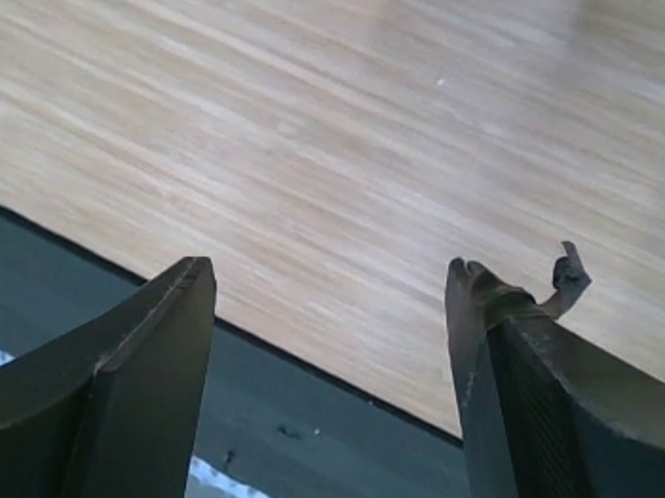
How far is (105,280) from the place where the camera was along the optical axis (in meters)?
0.330

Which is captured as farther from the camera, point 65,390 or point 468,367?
point 468,367

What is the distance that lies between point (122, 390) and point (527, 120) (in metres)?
0.146

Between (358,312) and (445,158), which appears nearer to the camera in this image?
(445,158)

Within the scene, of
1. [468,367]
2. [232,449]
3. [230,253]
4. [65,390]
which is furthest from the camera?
[232,449]

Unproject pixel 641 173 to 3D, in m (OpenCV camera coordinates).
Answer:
(0.083, -0.020, 0.198)

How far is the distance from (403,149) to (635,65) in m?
0.071

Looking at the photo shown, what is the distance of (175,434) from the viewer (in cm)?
11.9

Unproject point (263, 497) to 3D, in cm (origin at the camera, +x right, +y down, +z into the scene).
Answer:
(-3.5, 12.6, 39.3)

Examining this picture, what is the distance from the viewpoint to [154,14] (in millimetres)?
228

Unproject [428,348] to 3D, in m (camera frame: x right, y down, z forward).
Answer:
(0.035, 0.036, 0.277)

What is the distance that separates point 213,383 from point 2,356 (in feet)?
0.461

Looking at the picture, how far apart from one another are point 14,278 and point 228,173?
156 millimetres

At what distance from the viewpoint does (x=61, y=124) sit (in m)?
0.278

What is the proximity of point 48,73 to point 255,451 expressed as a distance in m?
0.201

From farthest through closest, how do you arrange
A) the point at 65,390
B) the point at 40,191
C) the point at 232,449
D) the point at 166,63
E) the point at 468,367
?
the point at 232,449, the point at 40,191, the point at 166,63, the point at 468,367, the point at 65,390

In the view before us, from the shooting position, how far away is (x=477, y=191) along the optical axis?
223mm

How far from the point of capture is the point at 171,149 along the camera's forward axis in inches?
10.38

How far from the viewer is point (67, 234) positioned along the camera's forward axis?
1.057 feet

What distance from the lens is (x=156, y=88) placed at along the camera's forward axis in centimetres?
24.8

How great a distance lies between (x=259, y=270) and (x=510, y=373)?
19.5 centimetres

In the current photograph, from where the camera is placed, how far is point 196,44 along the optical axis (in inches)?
9.02

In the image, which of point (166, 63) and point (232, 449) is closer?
point (166, 63)
